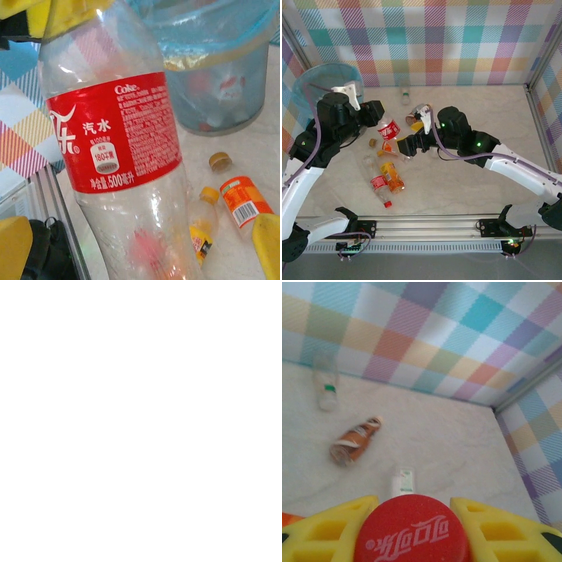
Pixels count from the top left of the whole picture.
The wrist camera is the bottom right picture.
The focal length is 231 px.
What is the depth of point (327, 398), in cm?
53.2
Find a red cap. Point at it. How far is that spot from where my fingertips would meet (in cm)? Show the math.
Where the fingertips would meet: pixel (414, 508), depth ≈ 9.3 cm
Red cap: pixel (411, 530), depth ≈ 6.7 cm
Ahead = object depth − fingertip depth = 6.7 − 9.3 = -2.6 cm
Right of the fingertips ≈ -0.1 cm
Down from the fingertips ≈ -0.4 cm
Total distance = √(ahead² + right² + down²) = √((-2.6)² + (-0.1)² + (-0.4)²) = 2.6 cm
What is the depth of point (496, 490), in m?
0.70
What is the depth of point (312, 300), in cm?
49.1
